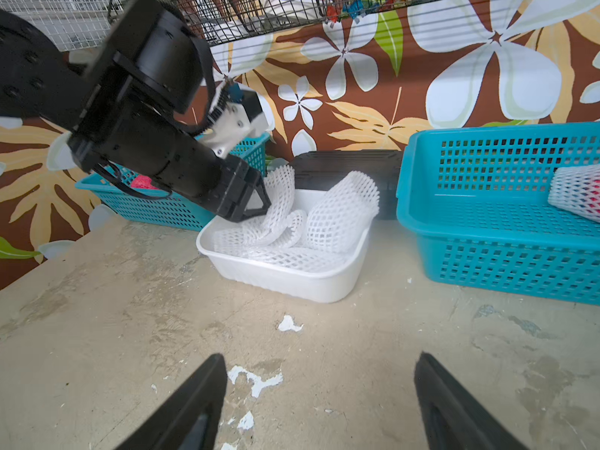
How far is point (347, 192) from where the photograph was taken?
0.304m

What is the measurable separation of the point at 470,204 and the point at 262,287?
35.8cm

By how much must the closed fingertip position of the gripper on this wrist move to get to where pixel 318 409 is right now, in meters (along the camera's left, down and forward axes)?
(-0.010, 0.110, 0.141)

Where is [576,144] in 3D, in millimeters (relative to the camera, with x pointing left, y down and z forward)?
(-398, -108, 333)

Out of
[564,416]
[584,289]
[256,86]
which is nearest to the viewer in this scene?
[564,416]

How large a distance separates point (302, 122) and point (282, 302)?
37.4cm

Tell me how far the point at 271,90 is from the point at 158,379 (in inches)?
19.80

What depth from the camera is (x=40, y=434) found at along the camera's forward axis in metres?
0.282

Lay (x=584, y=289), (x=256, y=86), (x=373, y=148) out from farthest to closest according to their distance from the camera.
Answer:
1. (x=256, y=86)
2. (x=373, y=148)
3. (x=584, y=289)

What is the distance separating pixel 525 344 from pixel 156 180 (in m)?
0.391

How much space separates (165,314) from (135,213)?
0.292 meters

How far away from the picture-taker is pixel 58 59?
0.177 m

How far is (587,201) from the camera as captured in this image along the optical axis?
1.009 feet

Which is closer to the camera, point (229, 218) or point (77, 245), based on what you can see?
point (229, 218)

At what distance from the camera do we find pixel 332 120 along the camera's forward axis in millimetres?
521

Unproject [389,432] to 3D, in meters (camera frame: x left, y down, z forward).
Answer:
(-0.077, 0.164, 0.210)

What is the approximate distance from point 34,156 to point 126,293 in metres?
0.396

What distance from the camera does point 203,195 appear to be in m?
0.294

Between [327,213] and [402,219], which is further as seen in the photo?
[327,213]

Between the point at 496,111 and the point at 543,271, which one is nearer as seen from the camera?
the point at 543,271

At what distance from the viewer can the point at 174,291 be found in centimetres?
40.1

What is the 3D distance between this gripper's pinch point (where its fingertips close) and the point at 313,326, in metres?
0.216

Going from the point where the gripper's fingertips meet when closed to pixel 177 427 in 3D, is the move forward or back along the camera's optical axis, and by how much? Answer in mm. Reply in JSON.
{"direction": "back", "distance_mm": 27}

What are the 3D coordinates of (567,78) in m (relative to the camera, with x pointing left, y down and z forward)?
(-0.387, -0.198, 0.335)

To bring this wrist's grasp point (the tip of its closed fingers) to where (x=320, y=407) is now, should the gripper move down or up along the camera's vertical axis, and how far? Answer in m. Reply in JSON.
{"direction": "down", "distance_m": 0.109}

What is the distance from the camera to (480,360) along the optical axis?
232 millimetres

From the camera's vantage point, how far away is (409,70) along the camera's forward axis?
41.6 centimetres
